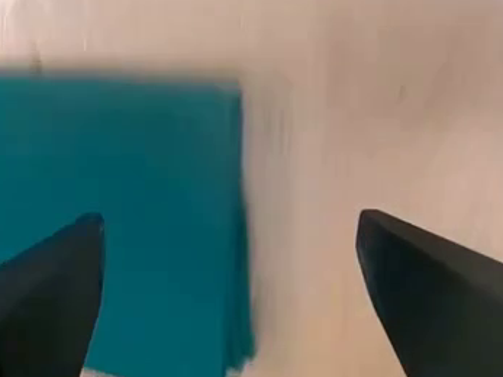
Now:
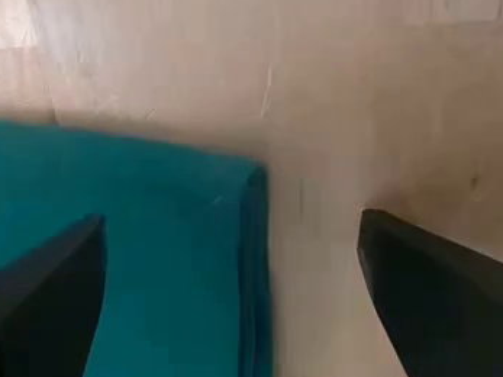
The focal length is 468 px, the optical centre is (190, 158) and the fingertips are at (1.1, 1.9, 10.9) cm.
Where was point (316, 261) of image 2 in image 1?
[287, 171]
